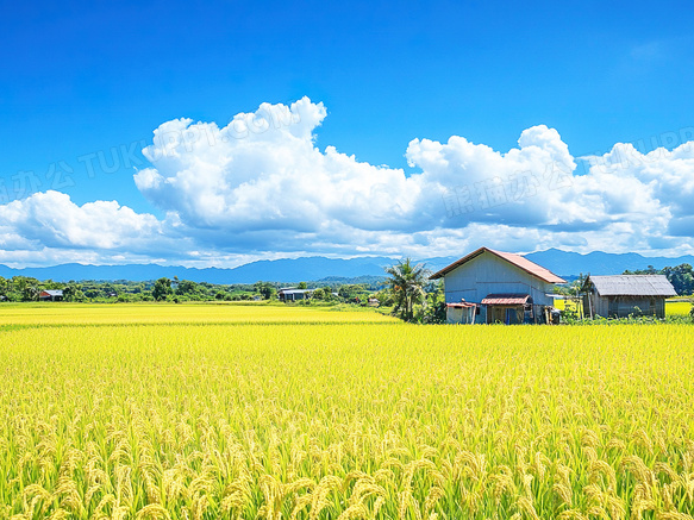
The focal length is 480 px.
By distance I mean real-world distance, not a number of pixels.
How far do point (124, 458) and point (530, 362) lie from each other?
26.7 ft

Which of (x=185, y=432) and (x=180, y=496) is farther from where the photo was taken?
(x=185, y=432)

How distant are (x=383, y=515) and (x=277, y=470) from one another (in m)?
0.99

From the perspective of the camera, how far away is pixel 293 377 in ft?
27.9

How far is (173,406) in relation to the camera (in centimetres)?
648

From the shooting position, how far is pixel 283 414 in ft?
18.0

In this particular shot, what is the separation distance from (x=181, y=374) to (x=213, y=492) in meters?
6.03

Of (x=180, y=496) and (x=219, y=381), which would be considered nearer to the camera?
(x=180, y=496)

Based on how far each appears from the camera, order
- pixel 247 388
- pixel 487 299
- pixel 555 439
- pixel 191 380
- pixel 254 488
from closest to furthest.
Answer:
pixel 254 488 → pixel 555 439 → pixel 247 388 → pixel 191 380 → pixel 487 299

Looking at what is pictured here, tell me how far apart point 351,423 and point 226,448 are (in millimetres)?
1424

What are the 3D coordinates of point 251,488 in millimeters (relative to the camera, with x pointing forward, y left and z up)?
(3598, 709, -1711)

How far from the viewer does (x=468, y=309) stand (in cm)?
3088

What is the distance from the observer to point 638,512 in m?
2.63

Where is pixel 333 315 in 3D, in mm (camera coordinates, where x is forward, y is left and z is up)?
(33992, 906, -3998)

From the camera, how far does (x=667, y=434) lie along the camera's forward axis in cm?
456

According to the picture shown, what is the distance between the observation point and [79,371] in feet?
33.5

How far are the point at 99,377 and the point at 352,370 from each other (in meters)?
4.66

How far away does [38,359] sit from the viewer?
1227cm

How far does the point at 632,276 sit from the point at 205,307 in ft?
139

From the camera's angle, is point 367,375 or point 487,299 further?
point 487,299

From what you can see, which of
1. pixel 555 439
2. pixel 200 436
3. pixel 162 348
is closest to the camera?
pixel 555 439

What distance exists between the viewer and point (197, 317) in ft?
116

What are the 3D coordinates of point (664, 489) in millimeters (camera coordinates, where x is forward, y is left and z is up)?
(2663, -1792, -1297)
